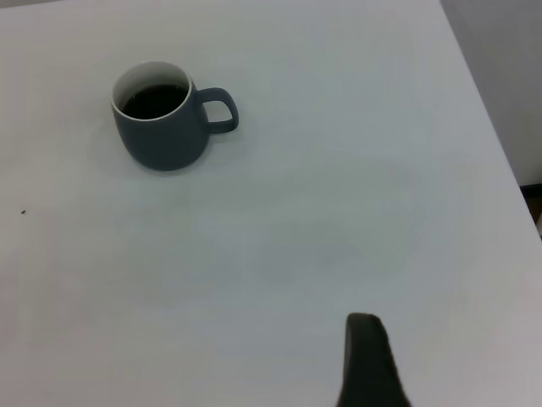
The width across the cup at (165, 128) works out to 10 cm.
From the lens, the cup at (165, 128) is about 51 cm away.
